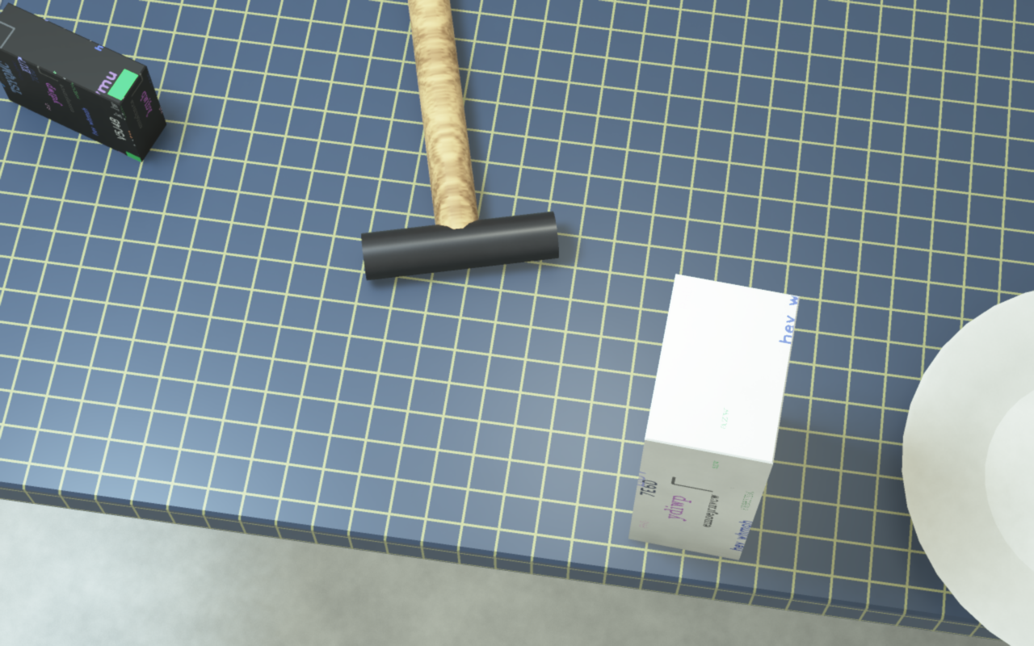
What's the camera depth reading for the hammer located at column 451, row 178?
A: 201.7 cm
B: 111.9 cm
B
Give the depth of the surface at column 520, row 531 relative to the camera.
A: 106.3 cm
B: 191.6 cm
A
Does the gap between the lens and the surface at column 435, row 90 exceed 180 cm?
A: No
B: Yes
A
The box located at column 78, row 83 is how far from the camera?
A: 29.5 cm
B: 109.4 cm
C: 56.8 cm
B
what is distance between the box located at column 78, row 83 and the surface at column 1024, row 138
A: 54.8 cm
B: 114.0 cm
A
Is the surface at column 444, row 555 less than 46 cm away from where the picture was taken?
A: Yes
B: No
B
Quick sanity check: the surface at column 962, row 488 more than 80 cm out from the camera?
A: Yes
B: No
A
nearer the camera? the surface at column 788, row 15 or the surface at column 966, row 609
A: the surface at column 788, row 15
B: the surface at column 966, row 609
B
